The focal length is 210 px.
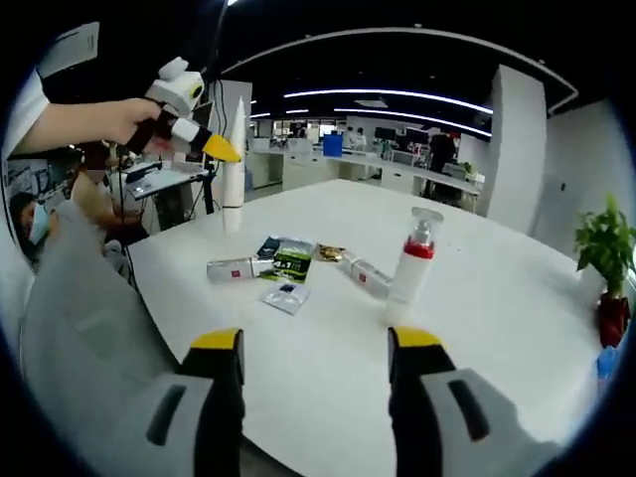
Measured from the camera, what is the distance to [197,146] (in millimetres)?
206

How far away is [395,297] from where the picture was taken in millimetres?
249

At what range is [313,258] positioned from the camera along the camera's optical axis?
42.0cm

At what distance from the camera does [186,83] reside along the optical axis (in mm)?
177

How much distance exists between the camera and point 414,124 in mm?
4933

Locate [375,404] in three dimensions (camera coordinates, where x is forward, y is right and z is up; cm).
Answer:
(16.1, 6.2, -17.7)

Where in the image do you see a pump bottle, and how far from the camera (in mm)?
(414, 257), 217 mm

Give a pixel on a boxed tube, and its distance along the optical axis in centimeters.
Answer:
(234,268), 33.1 centimeters

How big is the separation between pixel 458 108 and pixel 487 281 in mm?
6027

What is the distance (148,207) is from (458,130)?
7088mm

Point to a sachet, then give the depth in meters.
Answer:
(288, 297), 0.312 meters

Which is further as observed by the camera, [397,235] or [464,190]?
[464,190]

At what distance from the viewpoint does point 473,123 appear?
12.873ft

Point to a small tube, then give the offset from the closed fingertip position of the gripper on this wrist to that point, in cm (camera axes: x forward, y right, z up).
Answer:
[366, 275], offset (21.5, 7.3, -1.0)

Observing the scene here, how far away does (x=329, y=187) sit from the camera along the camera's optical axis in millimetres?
1026

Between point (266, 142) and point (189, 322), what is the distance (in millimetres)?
3944

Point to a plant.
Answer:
(604,259)

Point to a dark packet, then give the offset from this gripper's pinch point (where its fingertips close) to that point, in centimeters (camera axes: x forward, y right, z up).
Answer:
(288, 260), offset (27.6, -6.5, 0.9)

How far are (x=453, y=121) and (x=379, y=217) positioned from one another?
6004mm

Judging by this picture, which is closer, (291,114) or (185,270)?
(185,270)

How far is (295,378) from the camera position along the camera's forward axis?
0.192 metres

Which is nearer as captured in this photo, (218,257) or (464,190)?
(218,257)

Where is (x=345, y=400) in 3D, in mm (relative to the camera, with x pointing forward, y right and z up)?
(167, 30, -172)
